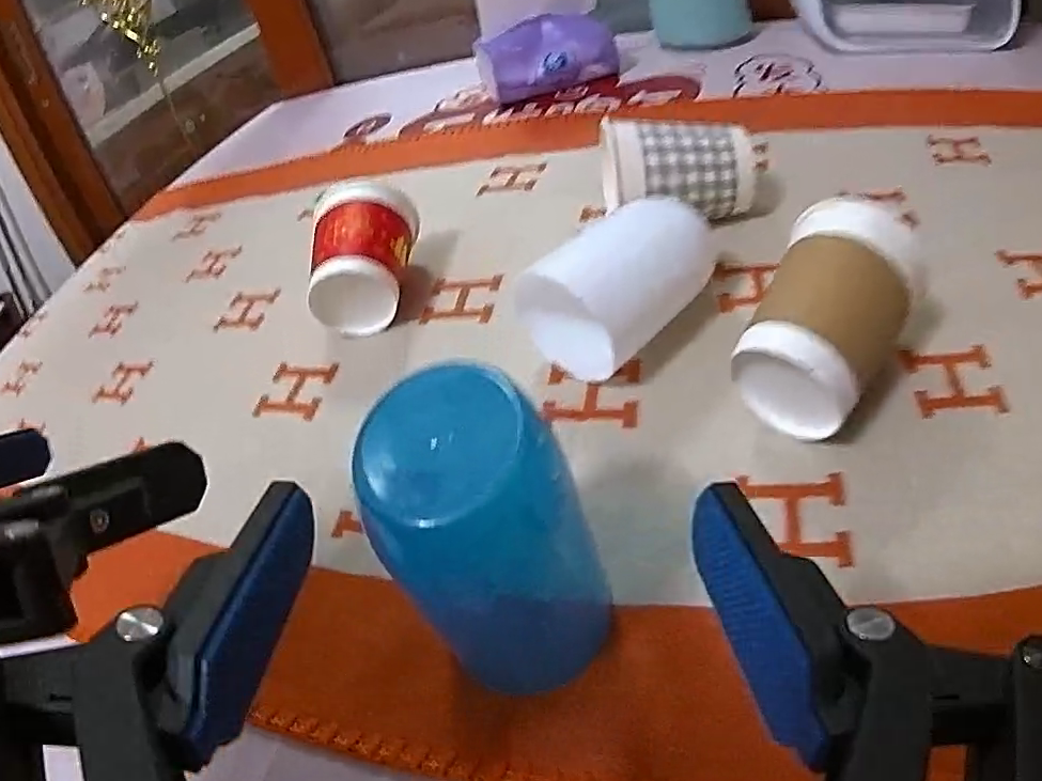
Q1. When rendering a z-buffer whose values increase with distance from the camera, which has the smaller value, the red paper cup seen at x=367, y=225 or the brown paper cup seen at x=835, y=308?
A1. The brown paper cup

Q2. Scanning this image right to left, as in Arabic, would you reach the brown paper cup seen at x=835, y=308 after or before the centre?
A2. Before

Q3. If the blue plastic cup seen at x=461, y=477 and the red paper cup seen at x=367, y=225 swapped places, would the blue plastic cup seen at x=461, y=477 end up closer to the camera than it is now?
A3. No

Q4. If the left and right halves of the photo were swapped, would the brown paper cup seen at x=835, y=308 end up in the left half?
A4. Yes

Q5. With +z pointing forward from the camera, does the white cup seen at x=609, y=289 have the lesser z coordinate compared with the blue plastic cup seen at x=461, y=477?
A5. No

